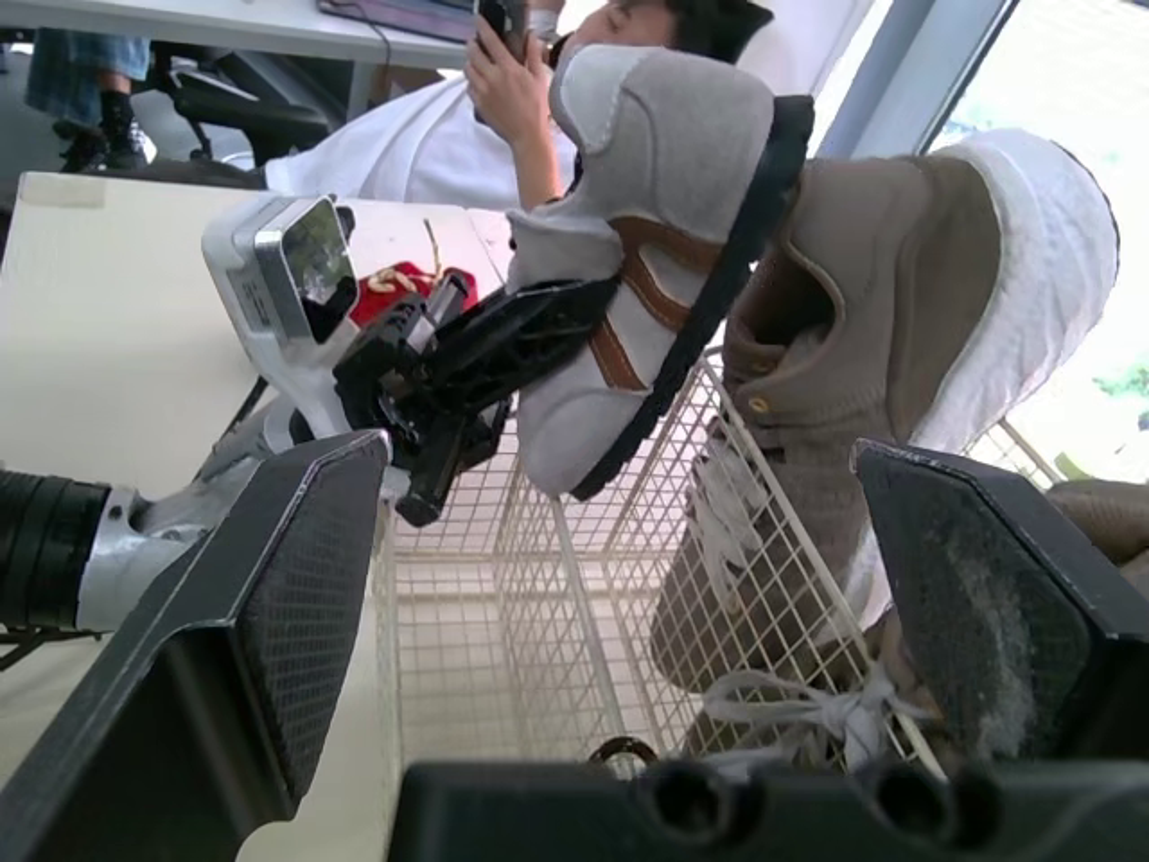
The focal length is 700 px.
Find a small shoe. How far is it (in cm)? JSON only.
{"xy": [692, 153], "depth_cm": 19.7}
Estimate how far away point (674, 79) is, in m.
0.193
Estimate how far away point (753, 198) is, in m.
0.203
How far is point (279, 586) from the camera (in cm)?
6.6
